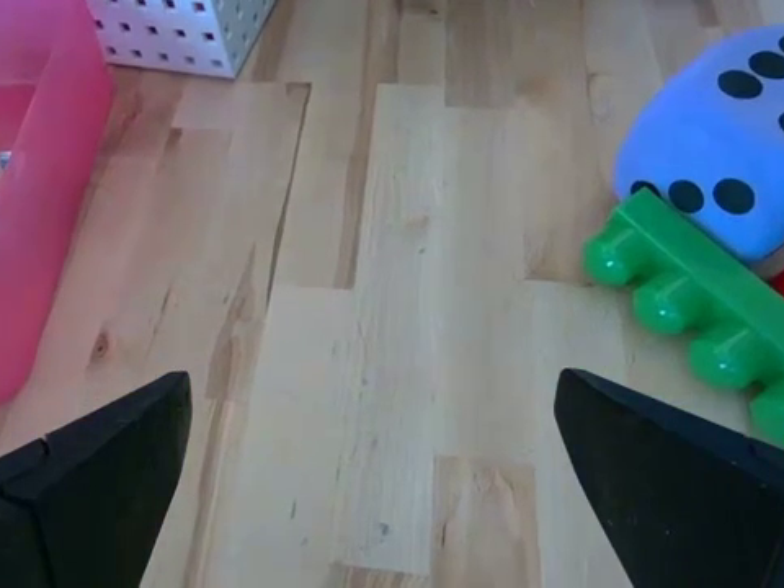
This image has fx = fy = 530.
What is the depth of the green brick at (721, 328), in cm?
21.6
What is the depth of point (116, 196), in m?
0.320
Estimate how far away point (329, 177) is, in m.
0.313
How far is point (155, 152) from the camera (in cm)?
33.5
